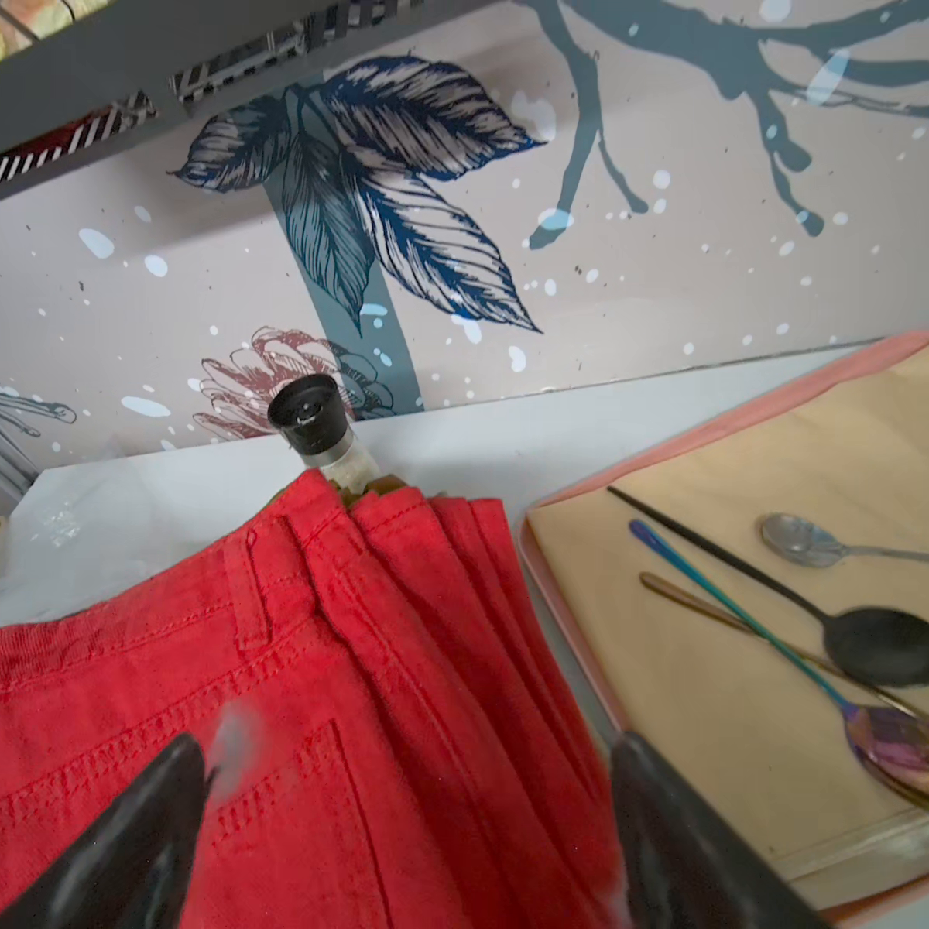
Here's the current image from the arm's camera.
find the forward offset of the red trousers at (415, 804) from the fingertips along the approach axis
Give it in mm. 41 millimeters
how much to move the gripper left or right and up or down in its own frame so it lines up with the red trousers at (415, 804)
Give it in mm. 4 millimeters right, 79 millimeters down
